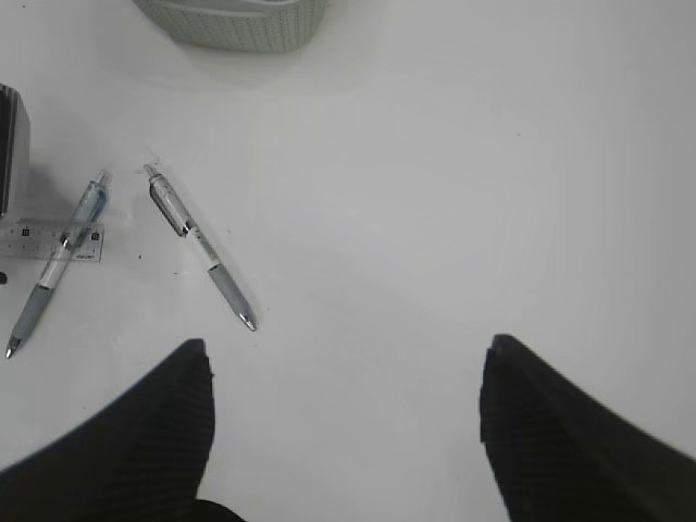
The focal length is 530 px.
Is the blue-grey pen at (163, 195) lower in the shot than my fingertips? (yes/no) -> No.
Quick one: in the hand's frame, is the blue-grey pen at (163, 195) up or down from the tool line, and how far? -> It's 2.4 inches down.
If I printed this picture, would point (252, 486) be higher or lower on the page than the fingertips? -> In the picture, point (252, 486) appears lower than the fingertips.
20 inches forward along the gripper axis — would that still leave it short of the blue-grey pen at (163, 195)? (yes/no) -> no
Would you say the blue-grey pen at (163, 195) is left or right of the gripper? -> The blue-grey pen at (163, 195)? left.
